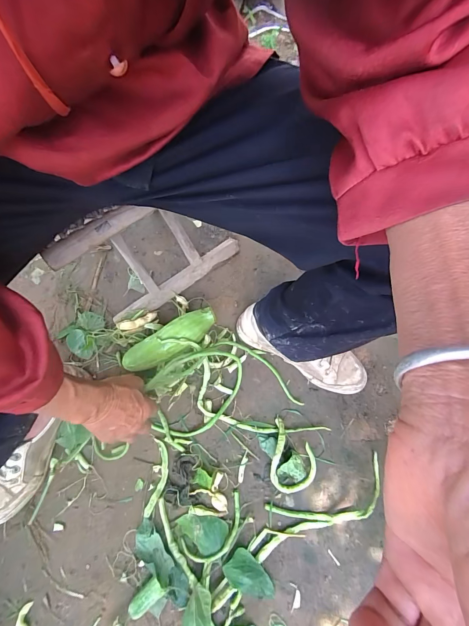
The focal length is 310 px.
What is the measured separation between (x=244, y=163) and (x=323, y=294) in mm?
159

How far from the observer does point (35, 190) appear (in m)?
0.275

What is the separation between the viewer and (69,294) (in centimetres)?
60.9

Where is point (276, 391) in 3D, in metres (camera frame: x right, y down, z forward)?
(0.075, 0.141, 0.547)

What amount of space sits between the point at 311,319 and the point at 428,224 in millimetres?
251

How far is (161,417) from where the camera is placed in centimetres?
51.6

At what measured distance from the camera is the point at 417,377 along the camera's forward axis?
11.2cm

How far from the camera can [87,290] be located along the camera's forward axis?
614mm

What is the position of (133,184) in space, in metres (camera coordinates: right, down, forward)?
(-0.095, -0.120, 0.289)

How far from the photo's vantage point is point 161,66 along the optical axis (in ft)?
0.743

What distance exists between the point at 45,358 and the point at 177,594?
37.3 cm

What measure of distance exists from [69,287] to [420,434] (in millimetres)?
652

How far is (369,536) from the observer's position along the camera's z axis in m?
0.467

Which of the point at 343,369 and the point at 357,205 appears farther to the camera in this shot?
the point at 343,369

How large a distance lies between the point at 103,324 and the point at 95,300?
0.060 m

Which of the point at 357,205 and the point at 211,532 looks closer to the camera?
the point at 357,205

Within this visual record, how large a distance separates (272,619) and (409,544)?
0.446 metres

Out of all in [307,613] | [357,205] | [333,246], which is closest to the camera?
[357,205]

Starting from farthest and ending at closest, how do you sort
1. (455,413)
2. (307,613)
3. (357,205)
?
1. (307,613)
2. (357,205)
3. (455,413)

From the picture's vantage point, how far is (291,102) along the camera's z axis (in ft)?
0.852

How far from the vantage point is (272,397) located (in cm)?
54.4

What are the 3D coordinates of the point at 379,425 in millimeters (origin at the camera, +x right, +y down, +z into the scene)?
(249, 193, 527)

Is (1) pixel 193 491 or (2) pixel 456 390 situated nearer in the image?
(2) pixel 456 390
